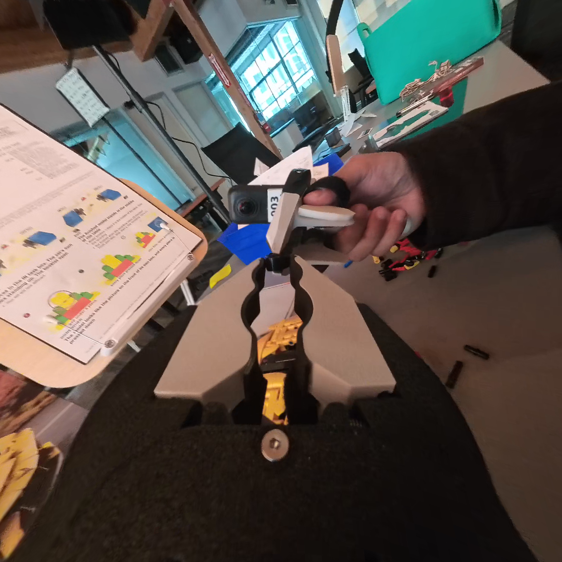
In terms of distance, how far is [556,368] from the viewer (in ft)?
0.528

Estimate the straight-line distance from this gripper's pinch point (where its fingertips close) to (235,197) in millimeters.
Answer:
153

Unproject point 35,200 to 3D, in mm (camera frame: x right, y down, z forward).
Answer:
(-400, -131, 384)

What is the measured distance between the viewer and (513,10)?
305.6 cm

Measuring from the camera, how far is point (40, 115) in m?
2.946

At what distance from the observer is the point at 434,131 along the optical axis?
21.4cm

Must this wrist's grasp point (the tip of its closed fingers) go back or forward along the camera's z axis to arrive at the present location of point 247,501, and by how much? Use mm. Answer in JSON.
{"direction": "back", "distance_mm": 110}

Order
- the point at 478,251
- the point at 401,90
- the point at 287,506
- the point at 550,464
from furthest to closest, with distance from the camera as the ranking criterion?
the point at 401,90 > the point at 478,251 > the point at 550,464 > the point at 287,506

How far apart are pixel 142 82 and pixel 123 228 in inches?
206.05

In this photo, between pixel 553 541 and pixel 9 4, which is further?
pixel 9 4

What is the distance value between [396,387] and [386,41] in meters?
1.347

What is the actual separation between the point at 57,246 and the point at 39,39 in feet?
15.550

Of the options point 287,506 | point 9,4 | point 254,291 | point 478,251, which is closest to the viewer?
point 287,506

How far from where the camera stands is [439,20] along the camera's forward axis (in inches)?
32.62

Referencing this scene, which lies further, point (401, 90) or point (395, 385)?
point (401, 90)

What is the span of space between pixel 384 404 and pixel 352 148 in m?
0.994

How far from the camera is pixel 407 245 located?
0.329m

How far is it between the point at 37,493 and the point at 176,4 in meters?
5.182

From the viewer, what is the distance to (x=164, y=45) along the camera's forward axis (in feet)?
14.223

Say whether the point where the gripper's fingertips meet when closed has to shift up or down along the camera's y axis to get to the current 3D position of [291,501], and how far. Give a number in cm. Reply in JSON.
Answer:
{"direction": "down", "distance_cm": 5.4}

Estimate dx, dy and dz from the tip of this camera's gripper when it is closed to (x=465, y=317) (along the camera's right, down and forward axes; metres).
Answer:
(0.171, 0.048, 0.066)

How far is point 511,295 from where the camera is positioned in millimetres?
209

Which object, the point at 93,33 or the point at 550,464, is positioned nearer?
the point at 550,464

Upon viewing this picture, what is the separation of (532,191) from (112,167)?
4809 mm

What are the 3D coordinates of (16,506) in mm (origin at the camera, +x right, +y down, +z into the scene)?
(-311, 265, 277)

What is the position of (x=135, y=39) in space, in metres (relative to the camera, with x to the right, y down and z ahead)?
(-2.337, -3.893, 3.799)

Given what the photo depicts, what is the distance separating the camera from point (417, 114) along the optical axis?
71.0 cm
